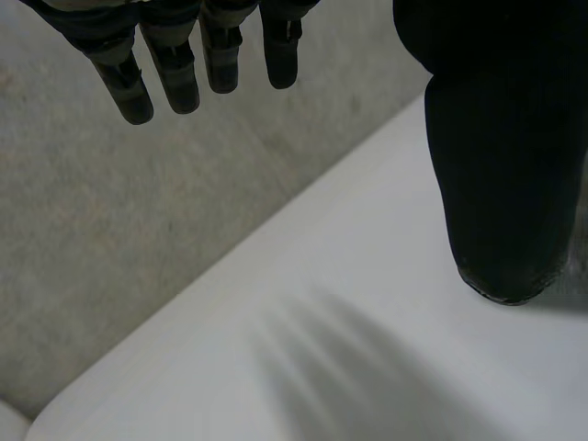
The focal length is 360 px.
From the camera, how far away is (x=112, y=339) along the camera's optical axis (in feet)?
1.99

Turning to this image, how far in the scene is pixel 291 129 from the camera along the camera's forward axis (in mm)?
675

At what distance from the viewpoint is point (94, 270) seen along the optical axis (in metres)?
0.58

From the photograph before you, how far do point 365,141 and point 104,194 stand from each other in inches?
19.16

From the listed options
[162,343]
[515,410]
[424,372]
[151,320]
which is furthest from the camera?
[151,320]

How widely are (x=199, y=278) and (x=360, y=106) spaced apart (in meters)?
0.46

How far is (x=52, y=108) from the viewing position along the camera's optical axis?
0.53 m

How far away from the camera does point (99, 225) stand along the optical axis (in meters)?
0.58

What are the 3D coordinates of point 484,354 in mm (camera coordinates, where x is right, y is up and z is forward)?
(108, -74, 203)

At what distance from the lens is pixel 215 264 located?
0.65 metres

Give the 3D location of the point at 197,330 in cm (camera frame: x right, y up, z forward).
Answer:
(-12.8, -14.0, 47.1)

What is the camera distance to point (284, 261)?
1.556 feet

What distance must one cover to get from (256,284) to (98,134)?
347 millimetres

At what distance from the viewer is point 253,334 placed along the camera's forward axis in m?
0.38

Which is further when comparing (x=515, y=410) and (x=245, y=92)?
(x=245, y=92)

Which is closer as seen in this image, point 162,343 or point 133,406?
point 133,406

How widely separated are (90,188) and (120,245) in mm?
102

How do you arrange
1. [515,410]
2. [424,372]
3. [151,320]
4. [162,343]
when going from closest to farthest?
[515,410]
[424,372]
[162,343]
[151,320]

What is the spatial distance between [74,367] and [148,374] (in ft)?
0.76

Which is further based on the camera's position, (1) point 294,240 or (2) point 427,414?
(1) point 294,240

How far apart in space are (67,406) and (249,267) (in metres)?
0.33

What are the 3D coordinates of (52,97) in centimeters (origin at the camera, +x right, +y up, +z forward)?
(-35.9, 18.7, 53.0)

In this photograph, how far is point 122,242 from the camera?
59.1cm
